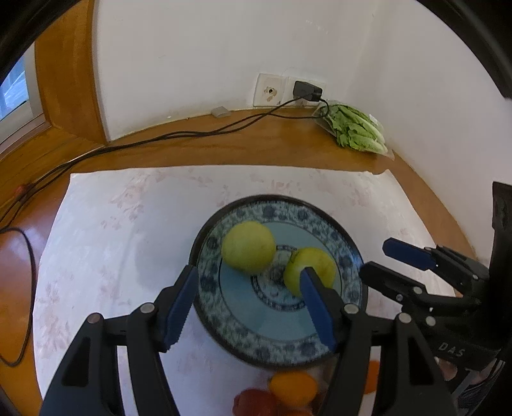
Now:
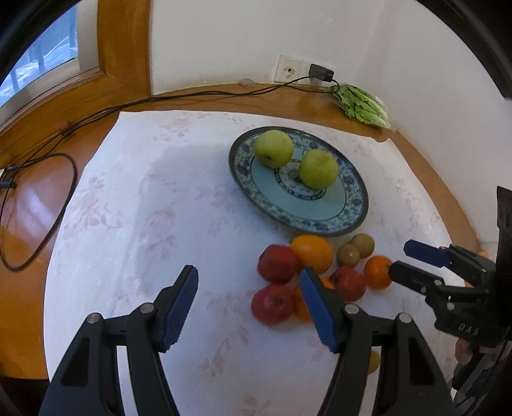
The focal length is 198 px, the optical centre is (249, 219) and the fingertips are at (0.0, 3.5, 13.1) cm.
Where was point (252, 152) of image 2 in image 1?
[220, 250]
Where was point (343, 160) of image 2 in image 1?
[339, 234]
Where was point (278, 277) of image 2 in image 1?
out of view
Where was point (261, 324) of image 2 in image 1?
out of view
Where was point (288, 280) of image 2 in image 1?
out of view
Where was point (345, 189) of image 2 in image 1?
[340, 277]
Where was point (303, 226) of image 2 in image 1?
[285, 355]
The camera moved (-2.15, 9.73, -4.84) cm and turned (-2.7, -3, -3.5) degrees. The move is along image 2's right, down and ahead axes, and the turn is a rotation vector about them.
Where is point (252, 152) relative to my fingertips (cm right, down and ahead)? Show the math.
Same point in image 1: (220, 250)
Lens distortion: small
Corrected for the turn = (220, 250) rotated by (2.7, 3, 3.5) degrees = (229, 239)
Parallax in y = 239 − 152 = 87 px
Pixels from centre = 239 − 219 = 20 px
Depth = (focal length × move down − pixels from centre × move ahead) / parallax = (198 × 9.73 − 20 × (-4.84)) / 87 = (1926.54 − (-96.8)) / 87 = 2023.34 / 87 = 23.3 cm
Right of the camera ≈ 0.3 cm
Down from the camera ≈ -8.3 cm
From the fingertips = (right, down, depth) − fingertips = (0.3, -8.3, 23.3) − (0.0, 3.5, 13.1) = (0.3, -11.8, 10.2) cm
Between the fingers? no
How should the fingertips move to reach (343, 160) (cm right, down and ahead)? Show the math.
Same point in image 1: (339, 234)
Lens distortion: too large to triangulate
Depth ≈ 25.2 cm
Right of the camera ≈ 13.4 cm
Down from the camera ≈ -8.4 cm
From the fingertips = (right, down, depth) − fingertips = (13.4, -8.4, 25.2) − (0.0, 3.5, 13.1) = (13.4, -11.9, 12.1) cm
Between the fingers? no
